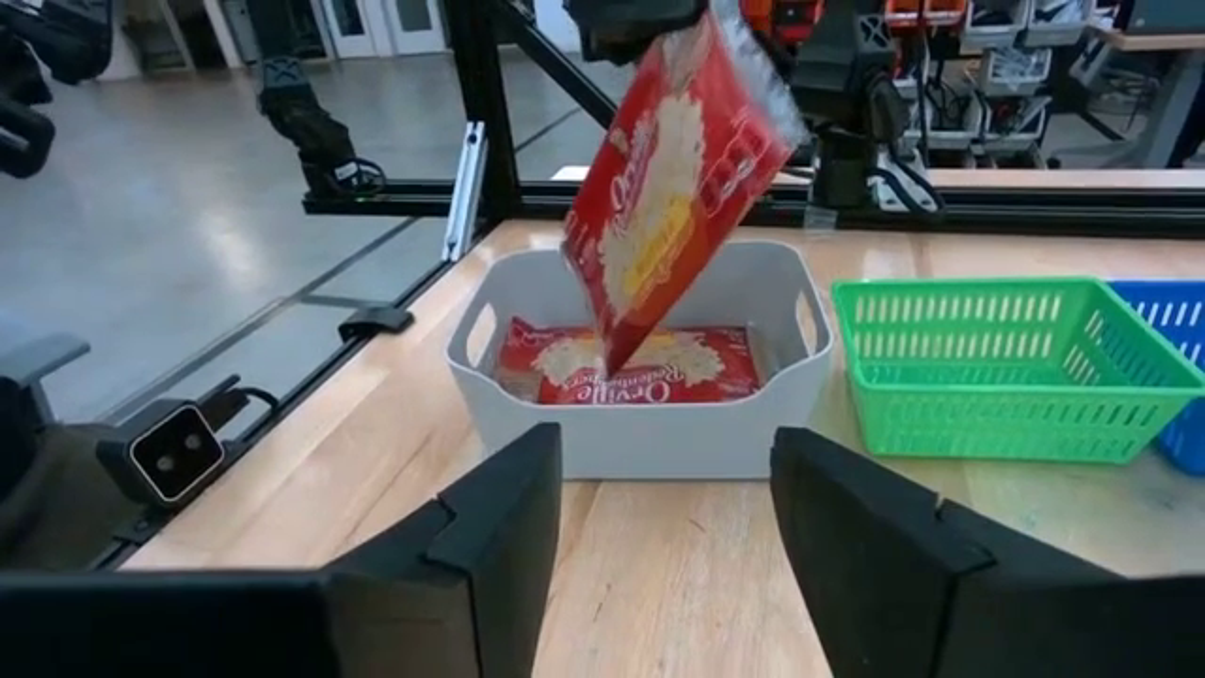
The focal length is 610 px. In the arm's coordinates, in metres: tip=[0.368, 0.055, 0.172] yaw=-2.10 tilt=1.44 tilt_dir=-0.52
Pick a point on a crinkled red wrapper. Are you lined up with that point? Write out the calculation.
Crinkled red wrapper: pixel (705, 373)
Where the gripper would land, going straight down: below the image
Error right in the image ≈ 0.035 m
Error up in the image ≈ 0.202 m
Image right, in the arm's axes = (cos(yaw), sin(yaw)) = (cos(-2.10), sin(-2.10)) = (-0.505, -0.863)
Image up, in the arm's axes = (-sin(yaw), cos(yaw)) = (0.863, -0.505)
Move = error right · image right + error up · image up = 0.035 · (-0.505, -0.863) + 0.202 · (0.863, -0.505) = (0.157, -0.132) m
New position = tip + move = (0.368, 0.055) + (0.157, -0.132) = (0.525, -0.077) m
Distance to move = √(0.157² + (-0.132)²) = 0.205 m
Lined up (within 0.02 m)? 0.205 ≥ 0.02, so no
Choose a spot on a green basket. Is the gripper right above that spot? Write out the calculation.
Green basket: pixel (1010, 368)
Where the gripper would land, going straight down: below the image
Error right in the image ≈ 0.231 m
Error up in the image ≈ 0.238 m
Image right, in the arm's axes = (cos(yaw), sin(yaw)) = (cos(-2.10), sin(-2.10)) = (-0.505, -0.863)
Image up, in the arm's axes = (-sin(yaw), cos(yaw)) = (0.863, -0.505)
Move = error right · image right + error up · image up = 0.231 · (-0.505, -0.863) + 0.238 · (0.863, -0.505) = (0.089, -0.320) m
New position = tip + move = (0.368, 0.055) + (0.089, -0.320) = (0.457, -0.265) m
Distance to move = √(0.089² + (-0.320)²) = 0.332 m
Lined up (within 0.02 m)? 0.332 ≥ 0.02, so no
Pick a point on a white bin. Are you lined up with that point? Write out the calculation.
White bin: pixel (626, 441)
Where the gripper would land, going straight down: below the image
Error right in the image ≈ -0.011 m
Error up in the image ≈ 0.160 m
Image right, in the arm's axes = (cos(yaw), sin(yaw)) = (cos(-2.10), sin(-2.10)) = (-0.505, -0.863)
Image up, in the arm's axes = (-sin(yaw), cos(yaw)) = (0.863, -0.505)
Move = error right · image right + error up · image up = -0.011 · (-0.505, -0.863) + 0.160 · (0.863, -0.505) = (0.144, -0.071) m
New position = tip + move = (0.368, 0.055) + (0.144, -0.071) = (0.512, -0.016) m
Distance to move = √(0.144² + (-0.071)²) = 0.161 m
Lined up (within 0.02 m)? 0.161 ≥ 0.02, so no
